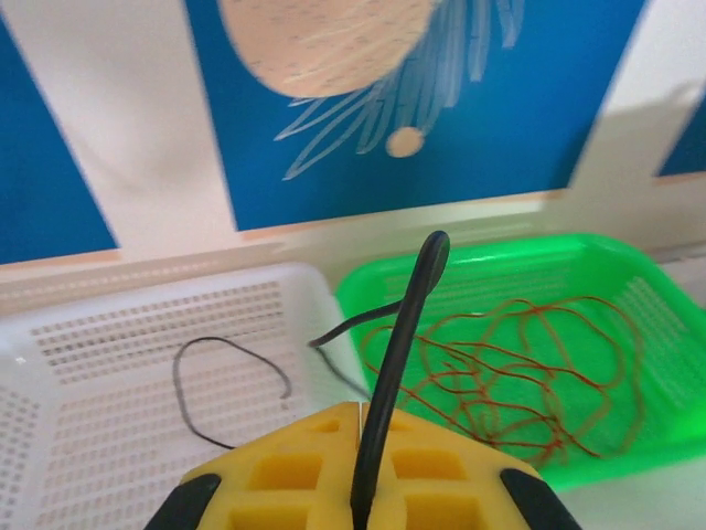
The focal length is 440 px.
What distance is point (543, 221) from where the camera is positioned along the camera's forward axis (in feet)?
1.911

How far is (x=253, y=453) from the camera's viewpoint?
0.070m

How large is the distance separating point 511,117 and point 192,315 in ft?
1.320

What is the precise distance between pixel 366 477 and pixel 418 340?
475 millimetres

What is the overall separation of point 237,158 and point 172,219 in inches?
3.94

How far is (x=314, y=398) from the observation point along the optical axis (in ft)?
1.512

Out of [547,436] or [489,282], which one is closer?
[547,436]

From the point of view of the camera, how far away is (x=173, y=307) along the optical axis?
459 mm

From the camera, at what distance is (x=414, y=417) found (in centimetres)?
8.3

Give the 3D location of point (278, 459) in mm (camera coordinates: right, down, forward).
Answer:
(-12, 32, 71)

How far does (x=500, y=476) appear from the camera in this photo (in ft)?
0.203

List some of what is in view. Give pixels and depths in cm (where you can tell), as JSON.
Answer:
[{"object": "black cable", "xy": [403, 342]}, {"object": "white basket", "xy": [99, 330], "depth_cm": 44.9}]

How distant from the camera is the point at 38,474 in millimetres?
409

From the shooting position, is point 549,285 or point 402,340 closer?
point 402,340

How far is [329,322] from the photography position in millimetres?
426

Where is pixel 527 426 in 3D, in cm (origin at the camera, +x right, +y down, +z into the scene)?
(18.2, 17.0, 45.0)

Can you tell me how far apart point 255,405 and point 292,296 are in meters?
0.123

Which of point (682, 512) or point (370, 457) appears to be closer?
point (370, 457)
